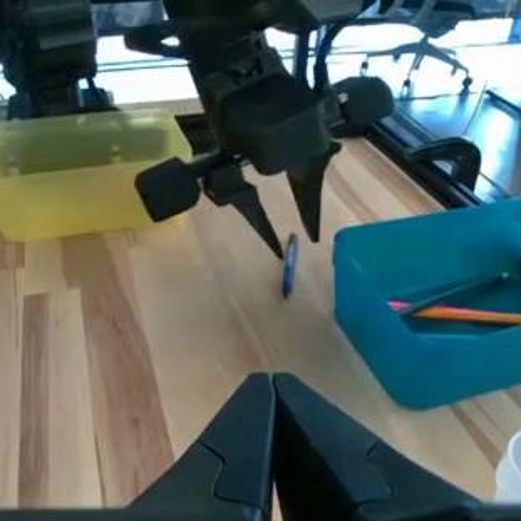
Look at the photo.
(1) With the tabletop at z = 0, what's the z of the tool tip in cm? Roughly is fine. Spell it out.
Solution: Nineteen centimetres.
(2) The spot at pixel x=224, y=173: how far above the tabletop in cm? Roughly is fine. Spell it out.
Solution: Ten centimetres.
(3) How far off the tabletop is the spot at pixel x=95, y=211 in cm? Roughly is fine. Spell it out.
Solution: Two centimetres.
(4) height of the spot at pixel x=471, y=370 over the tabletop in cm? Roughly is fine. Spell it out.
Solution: Three centimetres.
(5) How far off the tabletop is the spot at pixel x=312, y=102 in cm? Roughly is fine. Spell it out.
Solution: Sixteen centimetres.
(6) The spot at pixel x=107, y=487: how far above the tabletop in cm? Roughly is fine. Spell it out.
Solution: Zero centimetres.
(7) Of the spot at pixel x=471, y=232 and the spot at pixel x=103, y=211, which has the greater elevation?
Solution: The spot at pixel x=471, y=232.
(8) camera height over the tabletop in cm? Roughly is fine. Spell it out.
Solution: Twenty-seven centimetres.
